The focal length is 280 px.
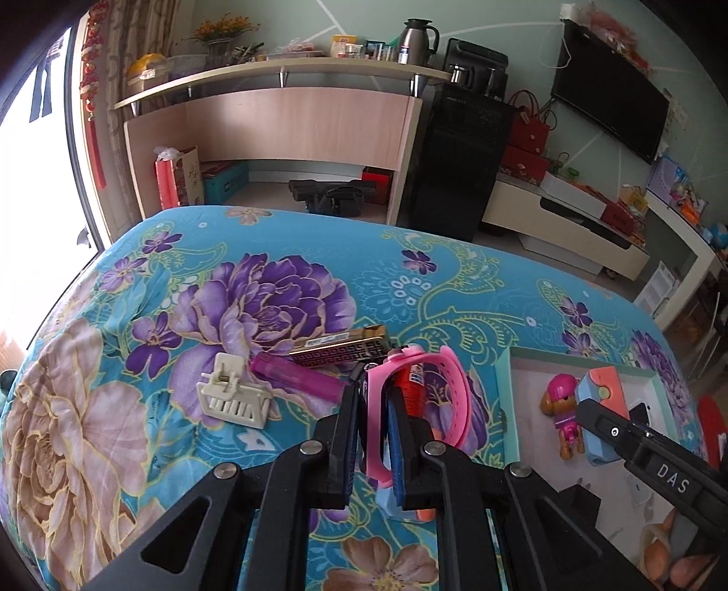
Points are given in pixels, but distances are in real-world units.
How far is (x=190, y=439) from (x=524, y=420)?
278mm

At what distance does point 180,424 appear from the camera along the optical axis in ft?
0.556

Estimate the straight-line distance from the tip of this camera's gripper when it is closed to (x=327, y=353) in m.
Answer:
0.089

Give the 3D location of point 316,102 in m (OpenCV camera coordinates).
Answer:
(-0.245, -1.013, 0.985)

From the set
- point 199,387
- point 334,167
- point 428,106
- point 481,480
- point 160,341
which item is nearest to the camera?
point 481,480

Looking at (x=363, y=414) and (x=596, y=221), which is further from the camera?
(x=596, y=221)

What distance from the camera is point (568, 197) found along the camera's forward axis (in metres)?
1.068

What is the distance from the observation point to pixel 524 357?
23.9 cm

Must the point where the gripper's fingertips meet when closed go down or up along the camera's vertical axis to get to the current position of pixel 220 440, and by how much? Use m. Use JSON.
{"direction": "down", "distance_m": 0.053}

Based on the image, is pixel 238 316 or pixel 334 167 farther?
pixel 334 167

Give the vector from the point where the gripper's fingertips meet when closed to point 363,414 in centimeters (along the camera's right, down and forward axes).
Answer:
(-0.2, 0.3, -2.2)

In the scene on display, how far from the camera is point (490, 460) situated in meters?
0.189

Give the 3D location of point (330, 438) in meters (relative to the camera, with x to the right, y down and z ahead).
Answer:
(-0.013, 0.040, 0.088)

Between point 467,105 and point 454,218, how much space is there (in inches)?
21.25

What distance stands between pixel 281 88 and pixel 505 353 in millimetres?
1424

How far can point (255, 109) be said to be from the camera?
1001 mm

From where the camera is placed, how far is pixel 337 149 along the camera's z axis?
3.856ft

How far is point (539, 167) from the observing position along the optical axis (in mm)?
1094

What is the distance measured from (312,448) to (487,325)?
256 millimetres

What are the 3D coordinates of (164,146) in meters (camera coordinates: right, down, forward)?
(-1.022, -0.873, 0.906)

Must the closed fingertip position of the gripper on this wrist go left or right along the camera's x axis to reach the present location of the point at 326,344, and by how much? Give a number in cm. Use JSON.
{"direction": "left", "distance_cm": 3.3}

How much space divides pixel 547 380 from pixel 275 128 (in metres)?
1.469

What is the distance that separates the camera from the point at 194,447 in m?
0.161

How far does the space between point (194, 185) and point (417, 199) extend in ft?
3.519

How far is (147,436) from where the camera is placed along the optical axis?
15.4 cm

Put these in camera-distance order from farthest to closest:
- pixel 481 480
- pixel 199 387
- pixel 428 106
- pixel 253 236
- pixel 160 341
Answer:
pixel 428 106 > pixel 253 236 > pixel 160 341 > pixel 199 387 > pixel 481 480

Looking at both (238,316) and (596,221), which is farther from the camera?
(596,221)
